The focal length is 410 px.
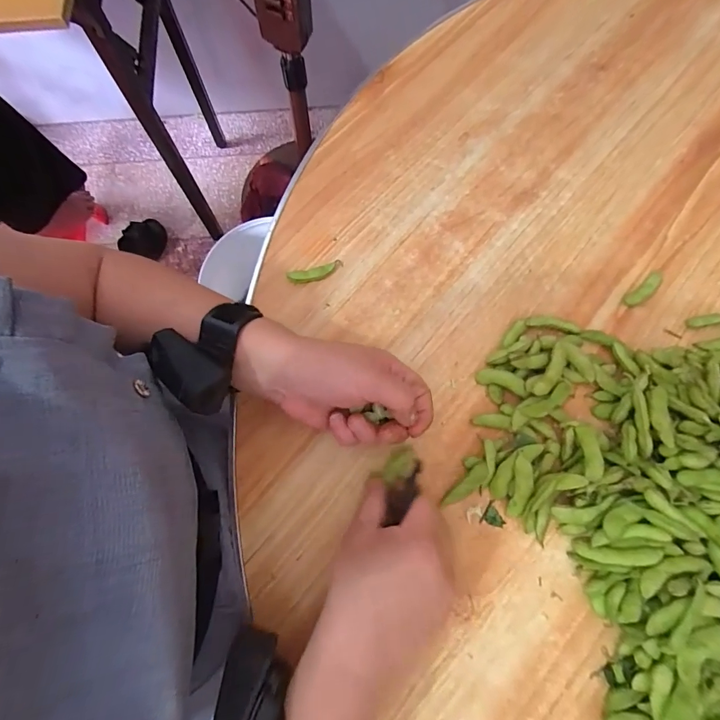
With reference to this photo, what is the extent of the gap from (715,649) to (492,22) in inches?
24.56

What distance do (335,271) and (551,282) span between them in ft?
0.685

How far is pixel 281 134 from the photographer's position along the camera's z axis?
1389mm

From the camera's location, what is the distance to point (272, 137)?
136.5 cm

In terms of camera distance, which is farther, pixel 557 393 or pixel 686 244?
pixel 686 244

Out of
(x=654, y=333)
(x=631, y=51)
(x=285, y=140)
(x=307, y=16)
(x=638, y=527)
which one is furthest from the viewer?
(x=285, y=140)

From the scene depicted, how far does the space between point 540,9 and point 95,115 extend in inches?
59.43

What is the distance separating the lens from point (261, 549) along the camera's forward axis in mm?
334

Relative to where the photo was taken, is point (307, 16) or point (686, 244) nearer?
point (686, 244)

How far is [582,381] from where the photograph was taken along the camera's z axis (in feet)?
1.206

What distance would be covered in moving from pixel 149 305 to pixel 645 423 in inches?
15.89

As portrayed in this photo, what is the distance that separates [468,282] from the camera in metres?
0.388

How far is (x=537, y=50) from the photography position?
454 mm

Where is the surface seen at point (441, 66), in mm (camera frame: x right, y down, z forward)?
(93, -342, 448)

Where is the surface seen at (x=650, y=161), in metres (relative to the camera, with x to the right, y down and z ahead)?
(0.305, -0.212, 0.423)

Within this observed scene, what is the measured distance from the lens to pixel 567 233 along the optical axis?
1.324 ft

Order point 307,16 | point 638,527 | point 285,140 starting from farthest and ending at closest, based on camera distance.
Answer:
1. point 285,140
2. point 307,16
3. point 638,527

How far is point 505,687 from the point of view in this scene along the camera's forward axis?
1.048ft

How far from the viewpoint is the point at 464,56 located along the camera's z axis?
45.1 centimetres

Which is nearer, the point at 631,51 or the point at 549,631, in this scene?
the point at 549,631

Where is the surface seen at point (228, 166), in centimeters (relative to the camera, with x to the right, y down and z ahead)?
(-46.2, -68.3, 135.0)

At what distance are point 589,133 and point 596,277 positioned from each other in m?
0.174

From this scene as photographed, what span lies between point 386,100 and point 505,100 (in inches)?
5.24
